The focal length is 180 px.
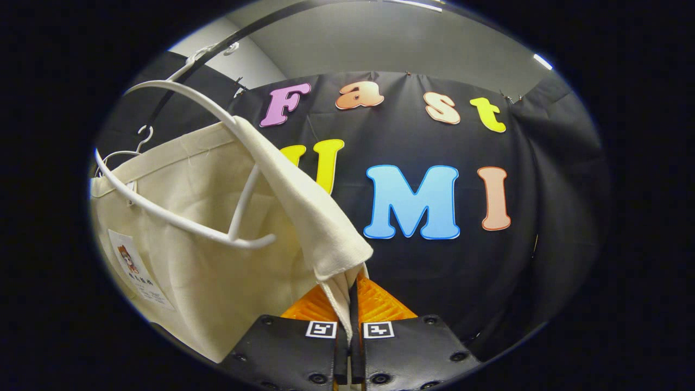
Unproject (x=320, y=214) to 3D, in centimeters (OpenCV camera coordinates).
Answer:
(-1.6, 0.9, 9.7)

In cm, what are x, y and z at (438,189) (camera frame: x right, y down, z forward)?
(32.9, -4.4, 57.6)

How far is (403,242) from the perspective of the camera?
564mm

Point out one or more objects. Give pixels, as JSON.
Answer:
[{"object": "printed tag", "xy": [136, 269]}, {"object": "tilted hanger", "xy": [178, 220]}]

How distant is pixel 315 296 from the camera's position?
97 mm

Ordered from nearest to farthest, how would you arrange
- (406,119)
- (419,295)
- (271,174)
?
(271,174) → (419,295) → (406,119)

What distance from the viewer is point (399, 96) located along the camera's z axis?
0.675m

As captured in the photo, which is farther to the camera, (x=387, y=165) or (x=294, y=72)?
(x=294, y=72)

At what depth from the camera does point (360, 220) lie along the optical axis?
0.591 metres

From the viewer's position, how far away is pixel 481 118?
23.58 inches

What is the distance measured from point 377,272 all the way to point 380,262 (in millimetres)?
43

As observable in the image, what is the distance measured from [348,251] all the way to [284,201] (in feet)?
0.167

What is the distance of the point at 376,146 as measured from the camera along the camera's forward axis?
63.4 centimetres

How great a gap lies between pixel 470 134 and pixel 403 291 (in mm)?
806

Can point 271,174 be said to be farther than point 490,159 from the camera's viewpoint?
No

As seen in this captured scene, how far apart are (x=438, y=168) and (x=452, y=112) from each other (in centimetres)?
38.6

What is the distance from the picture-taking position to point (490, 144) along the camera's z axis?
22.54 inches

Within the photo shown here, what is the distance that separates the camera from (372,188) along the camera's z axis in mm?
606
